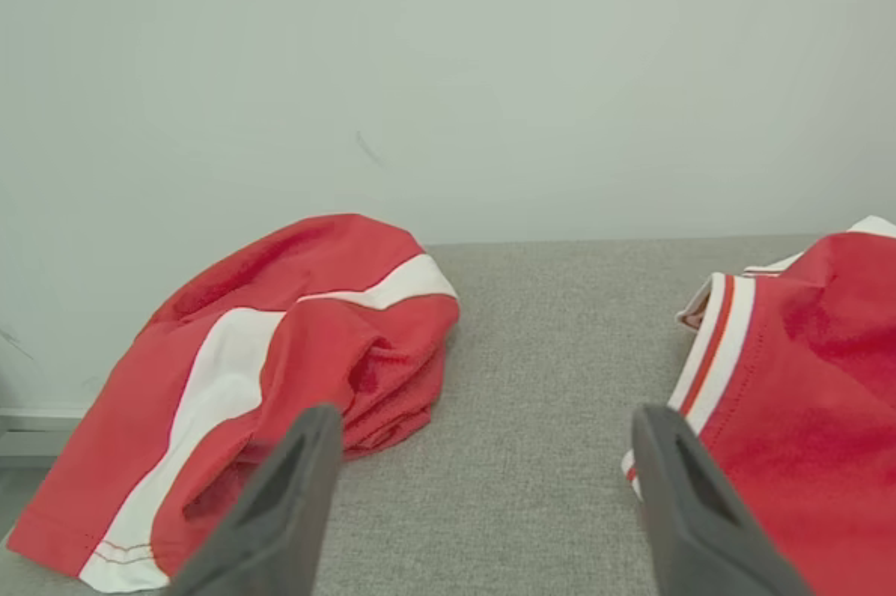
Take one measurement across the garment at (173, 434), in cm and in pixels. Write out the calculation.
True size ~ 21.4 cm
Edges: (12, 533), (439, 272)
Size in the image = sqrt((439 - 12)**2 + (533 - 272)**2) = 500 px
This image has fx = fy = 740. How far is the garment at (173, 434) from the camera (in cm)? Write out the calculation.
Distance = focal length * true size / size in the image = 740 * 21.4 / 500 = 31.7 cm
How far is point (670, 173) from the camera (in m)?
0.579
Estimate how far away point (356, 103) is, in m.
0.586
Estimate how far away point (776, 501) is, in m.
0.238
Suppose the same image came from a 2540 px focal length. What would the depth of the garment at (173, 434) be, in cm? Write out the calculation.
Distance = focal length * true size / size in the image = 2540 * 21.4 / 500 = 108.7 cm
